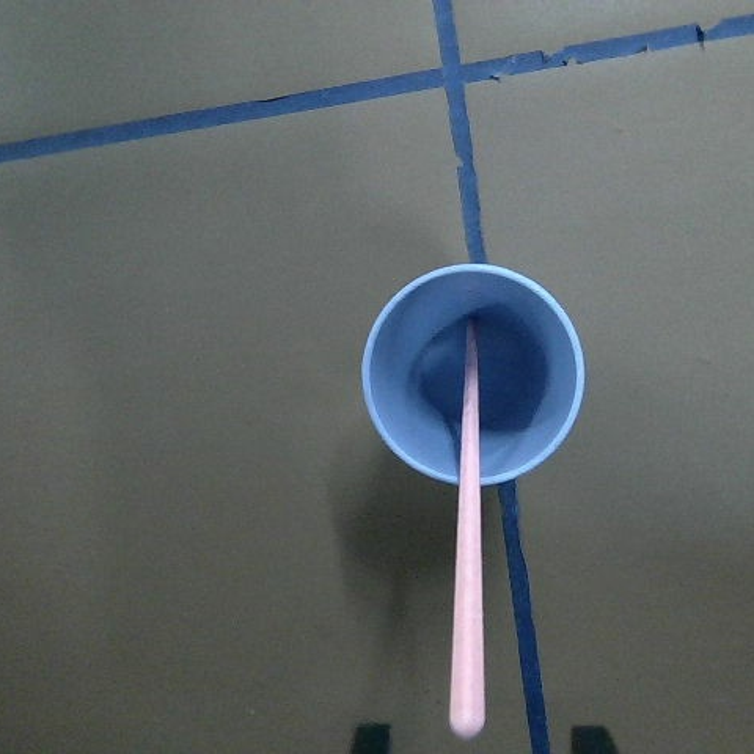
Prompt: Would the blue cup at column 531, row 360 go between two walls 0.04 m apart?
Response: no

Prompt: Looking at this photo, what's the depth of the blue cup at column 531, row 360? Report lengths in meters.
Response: 0.355

